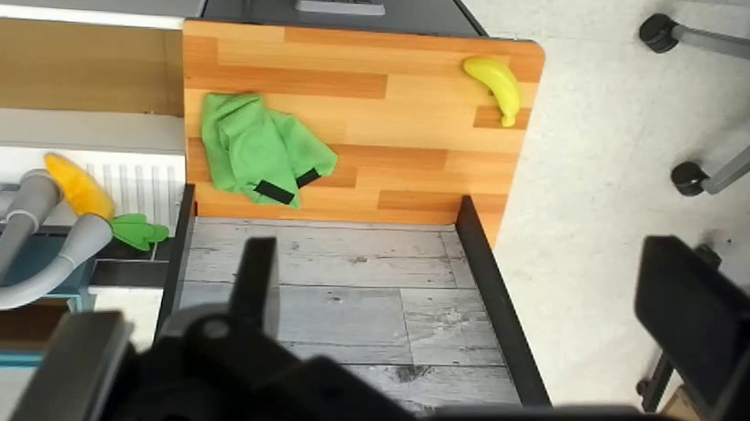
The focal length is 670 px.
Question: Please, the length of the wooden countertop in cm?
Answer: close to 38.2cm

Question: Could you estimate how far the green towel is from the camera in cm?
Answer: About 70.7cm from the camera.

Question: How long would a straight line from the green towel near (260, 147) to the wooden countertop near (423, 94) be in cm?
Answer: Somewhere around 18.7cm.

